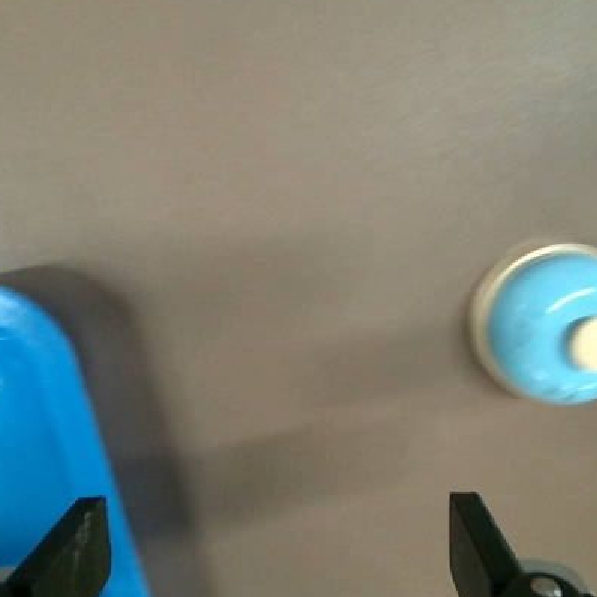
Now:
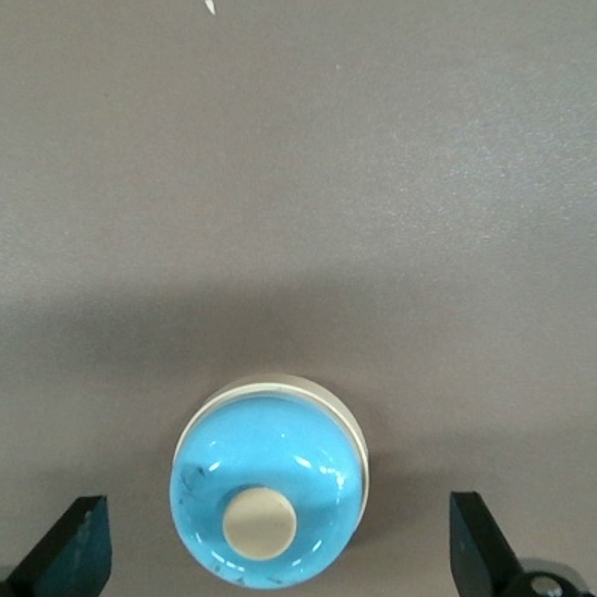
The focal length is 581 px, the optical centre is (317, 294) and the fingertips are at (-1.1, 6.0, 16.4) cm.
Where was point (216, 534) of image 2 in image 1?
[559, 361]
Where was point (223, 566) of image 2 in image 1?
[565, 385]
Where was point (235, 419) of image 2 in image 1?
[546, 275]
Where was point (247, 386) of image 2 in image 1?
[530, 253]
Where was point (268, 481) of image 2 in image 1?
out of view
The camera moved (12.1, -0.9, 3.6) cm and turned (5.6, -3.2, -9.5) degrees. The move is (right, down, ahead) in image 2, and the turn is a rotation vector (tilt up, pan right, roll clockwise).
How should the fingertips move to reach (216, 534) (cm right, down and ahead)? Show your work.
Same point in image 1: (559, 361)
Lens distortion: small
With the camera's turn undone = (559, 361) rotated by (-5.6, 3.2, 9.5) degrees = (583, 466)
Disparity in x = 583 − 216 = 367 px
Pixels from centre = 583 − 317 = 266 px
Depth = (focal length × move right − pixels from centre × move ahead) ÷ disparity = (581 × 12.1 − 266 × 3.6) ÷ 367 = (7030.1 − 957.6) ÷ 367 = 6072.5 ÷ 367 = 16.5 cm
Right of the camera = (x − centre x) × depth ÷ focal length = (216 − 317) × 16.5 ÷ 581 = -2.9 cm
Down from the camera = (y − centre y) × depth ÷ focal length = (534 − 294) × 16.5 ÷ 581 = 6.8 cm
Offset = (right, down, depth) − fingertips = (-2.9, 6.8, 16.5) − (-1.1, 6.0, 16.4) = (-1.8, 0.8, 0.1) cm
Between the fingers? yes
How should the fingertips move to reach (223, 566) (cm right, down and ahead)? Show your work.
Same point in image 1: (565, 385)
Lens distortion: small
With the camera's turn undone = (565, 385) rotated by (-5.6, 3.2, 9.5) degrees = (586, 492)
Disparity in x = 586 − 223 = 363 px
Pixels from centre = 586 − 317 = 269 px
Depth = (focal length × move right − pixels from centre × move ahead) ÷ disparity = (581 × 12.1 − 269 × 3.6) ÷ 363 = (7030.1 − 968.4) ÷ 363 = 6061.7 ÷ 363 = 16.7 cm
Right of the camera = (x − centre x) × depth ÷ focal length = (223 − 317) × 16.7 ÷ 581 = -2.7 cm
Down from the camera = (y − centre y) × depth ÷ focal length = (566 − 294) × 16.7 ÷ 581 = 7.8 cm
Offset = (right, down, depth) − fingertips = (-2.7, 7.8, 16.7) − (-1.1, 6.0, 16.4) = (-1.6, 1.8, 0.3) cm
Between the fingers? no
